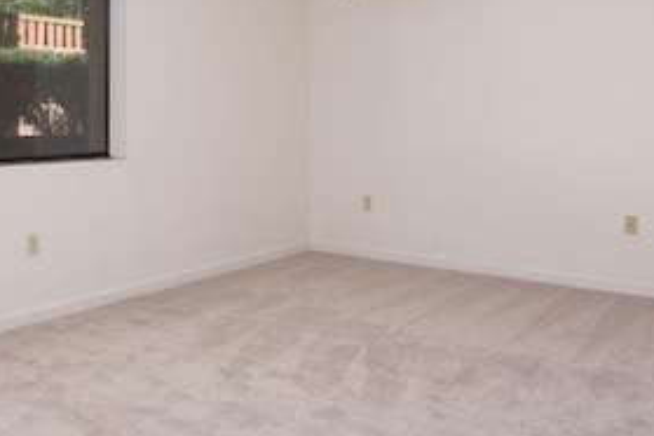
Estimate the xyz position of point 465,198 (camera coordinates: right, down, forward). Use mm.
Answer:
(916, -158, 5160)

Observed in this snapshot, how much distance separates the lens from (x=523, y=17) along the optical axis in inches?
188

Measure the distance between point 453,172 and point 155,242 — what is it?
2090 millimetres

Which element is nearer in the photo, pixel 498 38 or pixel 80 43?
pixel 80 43

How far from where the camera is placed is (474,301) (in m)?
4.42

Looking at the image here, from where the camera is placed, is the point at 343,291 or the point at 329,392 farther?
the point at 343,291

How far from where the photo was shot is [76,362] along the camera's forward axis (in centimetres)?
319

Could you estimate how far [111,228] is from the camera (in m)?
4.19

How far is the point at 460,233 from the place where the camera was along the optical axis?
5211 mm

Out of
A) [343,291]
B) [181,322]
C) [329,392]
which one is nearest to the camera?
[329,392]

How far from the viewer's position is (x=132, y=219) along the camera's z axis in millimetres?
4318

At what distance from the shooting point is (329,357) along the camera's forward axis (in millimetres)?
3371

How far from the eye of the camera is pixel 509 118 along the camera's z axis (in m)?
4.92

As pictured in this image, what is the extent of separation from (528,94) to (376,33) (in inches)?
47.4

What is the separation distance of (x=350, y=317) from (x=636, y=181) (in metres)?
1.92

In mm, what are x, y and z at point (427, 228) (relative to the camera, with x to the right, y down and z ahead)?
(684, 50, 5341)

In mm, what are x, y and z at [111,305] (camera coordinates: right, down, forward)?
(-1226, 487, 4127)

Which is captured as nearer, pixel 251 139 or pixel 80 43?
pixel 80 43

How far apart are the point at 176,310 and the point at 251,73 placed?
6.23 feet

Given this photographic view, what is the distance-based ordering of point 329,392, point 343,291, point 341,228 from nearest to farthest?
1. point 329,392
2. point 343,291
3. point 341,228

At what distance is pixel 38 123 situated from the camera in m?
3.87

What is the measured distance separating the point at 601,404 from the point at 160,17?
10.1ft

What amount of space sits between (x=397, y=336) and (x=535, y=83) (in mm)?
2049
